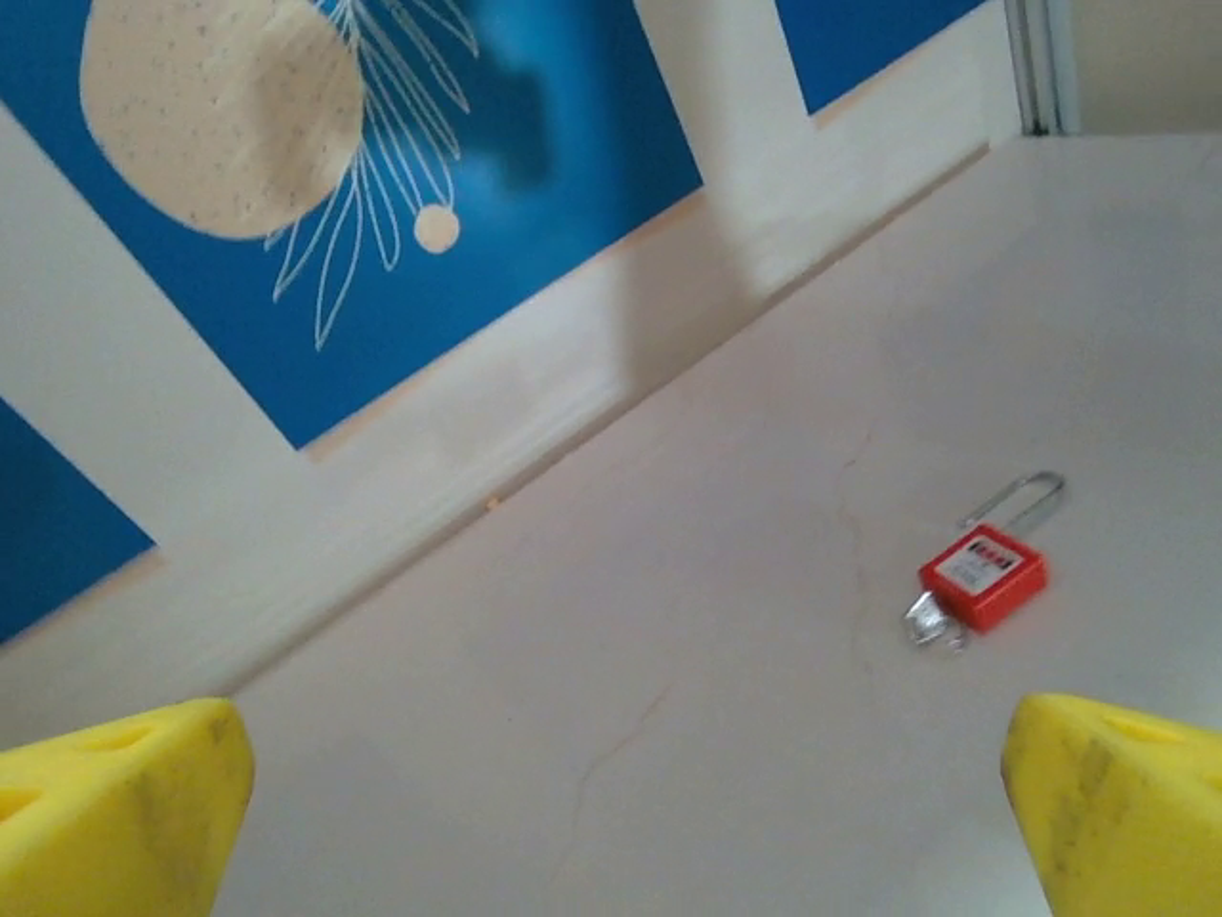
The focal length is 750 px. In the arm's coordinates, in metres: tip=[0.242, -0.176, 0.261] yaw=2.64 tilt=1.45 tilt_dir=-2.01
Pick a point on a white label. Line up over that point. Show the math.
White label: pixel (982, 562)
Spot straight below the gripper: below the picture
Error right in the picture ≈ 0.095 m
Error up in the picture ≈ 0.221 m
Picture right, in the arm's axes = (cos(yaw), sin(yaw)) = (cos(2.64), sin(2.64)) = (-0.877, 0.481)
Picture up, in the arm's axes = (-sin(yaw), cos(yaw)) = (-0.481, -0.877)
Move = error right × picture right + error up × picture up = 0.095 × (-0.877, 0.481) + 0.221 × (-0.481, -0.877) = (-0.190, -0.148) m
Goal = tip + move = (0.242, -0.176) + (-0.190, -0.148) = (0.052, -0.324) m
Distance to move = √((-0.190)² + (-0.148)²) = 0.241 m
Lined up to begin with (within 0.02 m)? 0.241 ≥ 0.02, so no
